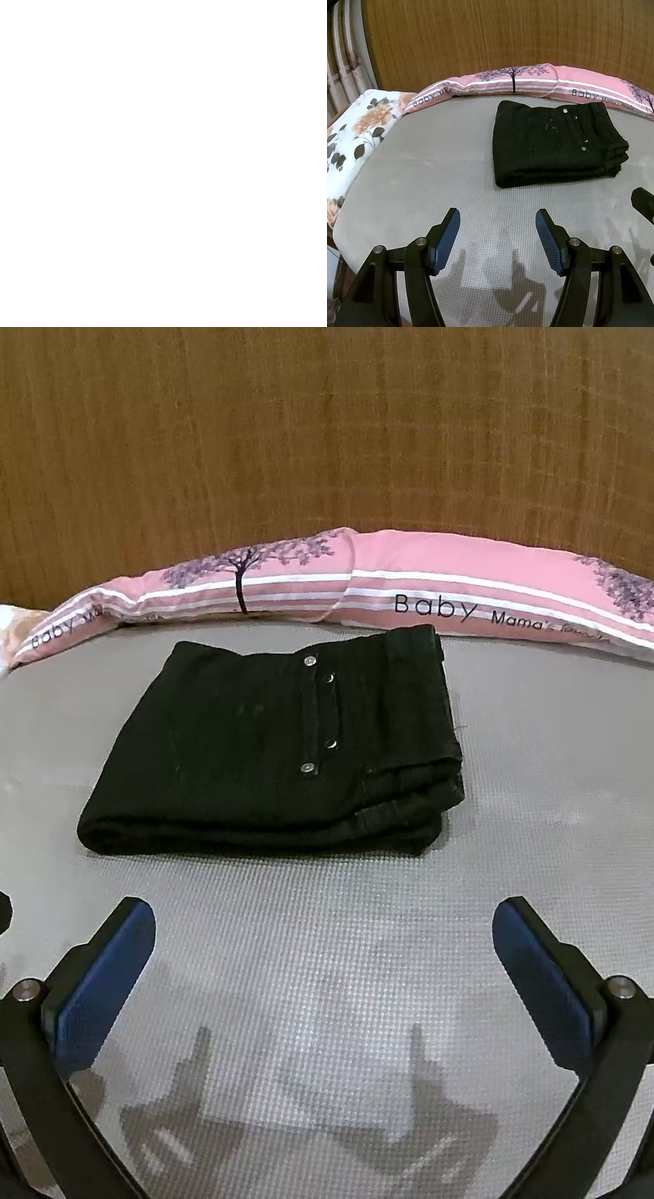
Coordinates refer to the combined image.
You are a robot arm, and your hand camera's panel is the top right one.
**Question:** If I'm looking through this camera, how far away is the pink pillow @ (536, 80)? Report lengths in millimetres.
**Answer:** 425 mm

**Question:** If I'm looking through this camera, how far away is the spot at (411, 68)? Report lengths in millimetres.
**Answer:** 630 mm

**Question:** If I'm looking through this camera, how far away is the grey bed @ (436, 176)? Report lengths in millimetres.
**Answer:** 294 mm

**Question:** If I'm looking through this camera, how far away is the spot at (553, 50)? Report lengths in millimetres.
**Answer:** 467 mm

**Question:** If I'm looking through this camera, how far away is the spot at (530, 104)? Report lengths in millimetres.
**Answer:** 443 mm

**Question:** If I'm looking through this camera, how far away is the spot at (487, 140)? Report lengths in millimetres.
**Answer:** 347 mm

